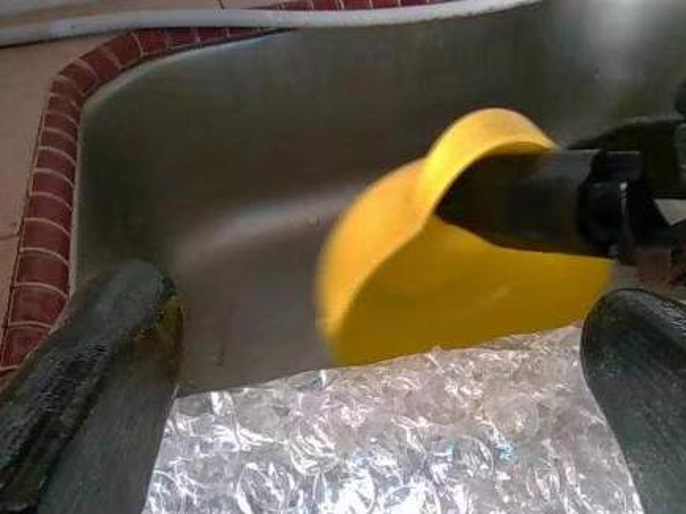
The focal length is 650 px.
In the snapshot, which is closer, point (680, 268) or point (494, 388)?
point (494, 388)

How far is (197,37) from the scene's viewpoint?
39.1 cm

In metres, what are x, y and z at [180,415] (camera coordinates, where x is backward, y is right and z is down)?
(-0.122, -0.032, 0.031)

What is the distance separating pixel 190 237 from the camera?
0.425m

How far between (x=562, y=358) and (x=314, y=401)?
5.0cm

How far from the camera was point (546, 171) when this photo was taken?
0.172 m

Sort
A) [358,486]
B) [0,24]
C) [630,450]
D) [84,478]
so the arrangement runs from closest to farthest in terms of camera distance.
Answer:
[84,478] → [630,450] → [358,486] → [0,24]

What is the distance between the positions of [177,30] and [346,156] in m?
0.140

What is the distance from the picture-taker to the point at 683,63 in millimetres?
424

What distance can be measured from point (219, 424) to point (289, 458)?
1.6 centimetres

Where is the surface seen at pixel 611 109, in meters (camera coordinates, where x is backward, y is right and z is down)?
(-0.472, 0.200, -0.110)

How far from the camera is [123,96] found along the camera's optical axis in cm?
36.2

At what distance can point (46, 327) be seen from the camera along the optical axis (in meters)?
0.205

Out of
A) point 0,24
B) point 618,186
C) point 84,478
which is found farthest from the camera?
point 0,24

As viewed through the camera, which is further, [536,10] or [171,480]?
[536,10]

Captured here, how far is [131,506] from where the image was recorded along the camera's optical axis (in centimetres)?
8.1

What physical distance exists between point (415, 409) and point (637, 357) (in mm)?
46

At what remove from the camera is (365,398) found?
0.405 feet

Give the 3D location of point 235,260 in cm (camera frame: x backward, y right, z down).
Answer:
(-44.3, -7.6, 0.3)

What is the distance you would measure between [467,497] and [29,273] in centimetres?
17.7

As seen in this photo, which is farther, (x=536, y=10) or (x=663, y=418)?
(x=536, y=10)

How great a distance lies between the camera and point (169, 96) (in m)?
0.387

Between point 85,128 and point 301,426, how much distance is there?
10.40 inches
